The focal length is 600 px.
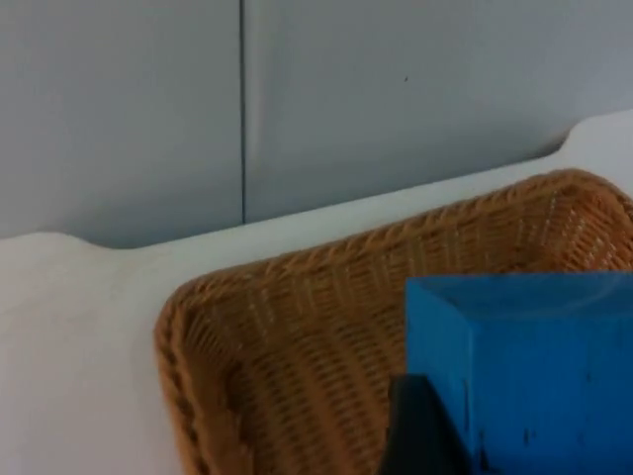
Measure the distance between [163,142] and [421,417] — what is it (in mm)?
304

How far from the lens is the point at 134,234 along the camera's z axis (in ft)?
1.45

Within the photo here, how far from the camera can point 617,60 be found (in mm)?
481

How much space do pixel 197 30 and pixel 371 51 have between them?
0.12 metres

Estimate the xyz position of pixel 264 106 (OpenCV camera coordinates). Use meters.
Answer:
(-0.036, -0.090, 0.387)

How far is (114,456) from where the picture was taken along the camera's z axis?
32.1 cm

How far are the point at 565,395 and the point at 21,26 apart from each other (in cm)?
28.9

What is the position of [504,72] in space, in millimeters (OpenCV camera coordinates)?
(137, -130, 452)

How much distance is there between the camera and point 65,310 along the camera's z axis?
1.201ft

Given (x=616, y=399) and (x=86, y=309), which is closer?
(x=616, y=399)

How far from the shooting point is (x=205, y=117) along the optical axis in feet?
1.23

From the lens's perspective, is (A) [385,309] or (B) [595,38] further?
(B) [595,38]

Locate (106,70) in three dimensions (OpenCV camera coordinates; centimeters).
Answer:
(-11.3, -9.3, 32.2)

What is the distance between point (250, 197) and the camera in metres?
0.46

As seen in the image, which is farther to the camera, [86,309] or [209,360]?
[86,309]

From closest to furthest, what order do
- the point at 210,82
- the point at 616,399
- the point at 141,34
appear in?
the point at 616,399 → the point at 141,34 → the point at 210,82

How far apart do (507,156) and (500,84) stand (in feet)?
0.34

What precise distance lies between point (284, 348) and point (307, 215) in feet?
0.38

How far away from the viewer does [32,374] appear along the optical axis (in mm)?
342

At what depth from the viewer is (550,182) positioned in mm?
394

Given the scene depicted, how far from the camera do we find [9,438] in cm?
32.0

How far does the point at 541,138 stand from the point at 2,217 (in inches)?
17.15

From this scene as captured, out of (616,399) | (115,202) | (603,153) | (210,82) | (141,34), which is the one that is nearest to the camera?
(616,399)
